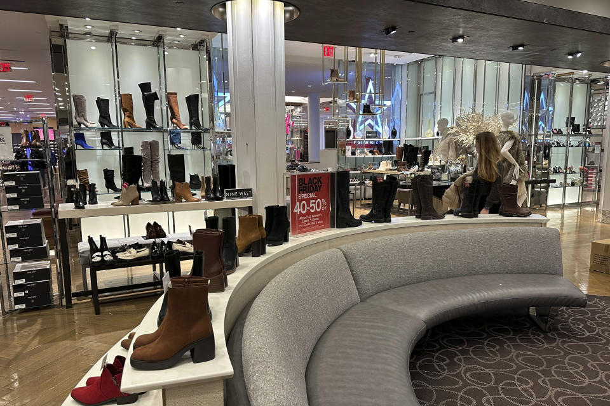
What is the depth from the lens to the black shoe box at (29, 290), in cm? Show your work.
Edge pixels: (12, 291), (51, 287)
Actual size parallel to the image plane ≈ 35.3 cm
Size in the image = √((51 - 12)² + (291 - 287)²) = 39 px
Focal length ≈ 410 px
Depth = focal length × actual size / size in the image = 410 × 35.3 / 39 = 371.1 cm
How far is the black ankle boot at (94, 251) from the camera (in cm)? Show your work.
Edge pixels: (91, 236), (95, 264)
Actual size parallel to the image plane ≈ 24.7 cm
Size in the image = √((95 - 91)² + (264 - 236)²) = 28 px
Depth = focal length × actual size / size in the image = 410 × 24.7 / 28 = 361.7 cm
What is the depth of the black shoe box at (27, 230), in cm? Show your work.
Edge pixels: (4, 229), (44, 229)
Actual size parallel to the image plane ≈ 36.5 cm
Size in the image = 44 - 4 = 40 px
Depth = focal length × actual size / size in the image = 410 × 36.5 / 40 = 374.1 cm
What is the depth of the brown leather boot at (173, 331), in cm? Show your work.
Edge pixels: (172, 278), (172, 367)
Actual size parallel to the image plane ≈ 26.9 cm
Size in the image = 367 - 278 = 89 px
Depth = focal length × actual size / size in the image = 410 × 26.9 / 89 = 123.9 cm
